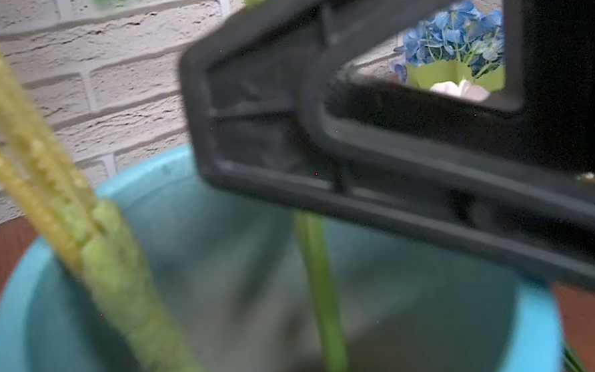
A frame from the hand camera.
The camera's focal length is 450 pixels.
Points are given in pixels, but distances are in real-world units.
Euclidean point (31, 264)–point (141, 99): 46.6 cm.
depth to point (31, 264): 6.8 cm.
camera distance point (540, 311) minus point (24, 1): -34.1 cm.
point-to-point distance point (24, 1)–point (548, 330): 48.2 cm.
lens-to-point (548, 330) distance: 5.9 cm.
